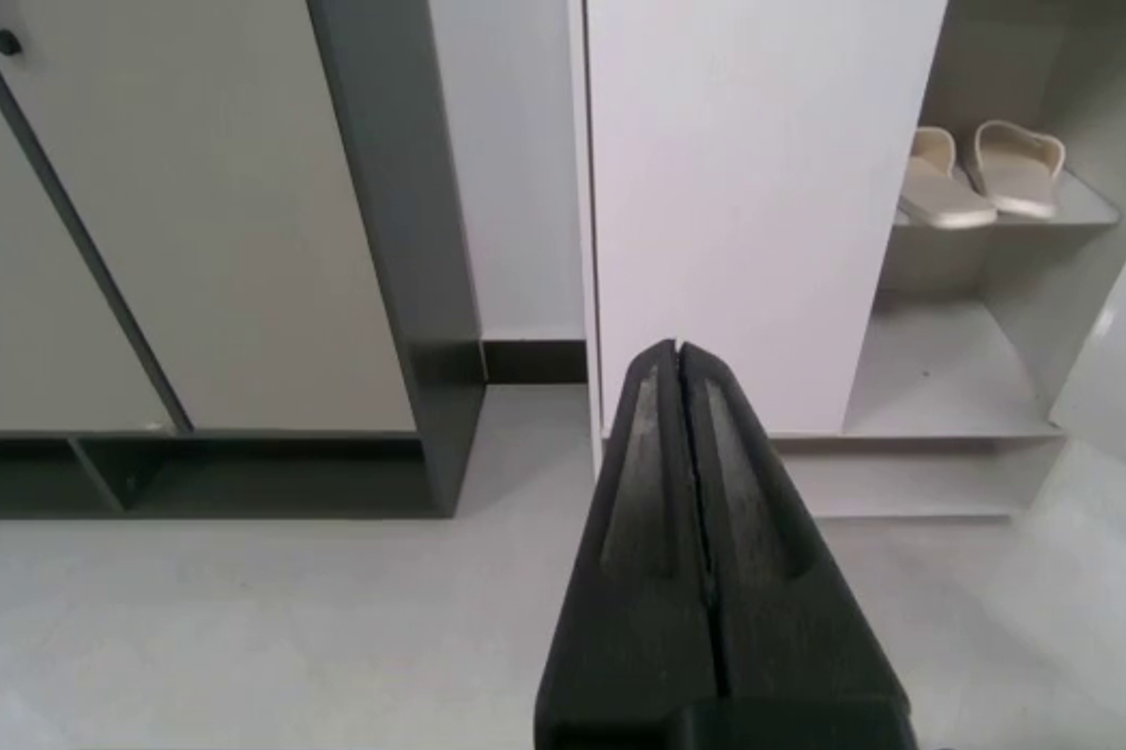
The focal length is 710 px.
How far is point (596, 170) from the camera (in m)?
0.51
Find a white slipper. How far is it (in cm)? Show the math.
Pixel: (1017, 157)
Endpoints: (967, 157), (1054, 179)
Size in pixels = √((1054 - 967)² + (179 - 157)²) = 90 px
Real size ≈ 7.7 cm
Distance = focal length × real size / size in pixels = 710 × 7.7 / 90 = 60.7 cm
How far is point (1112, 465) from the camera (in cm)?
81.9
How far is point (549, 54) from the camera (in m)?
0.70
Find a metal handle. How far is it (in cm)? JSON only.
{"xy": [5, 41], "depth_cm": 47.0}
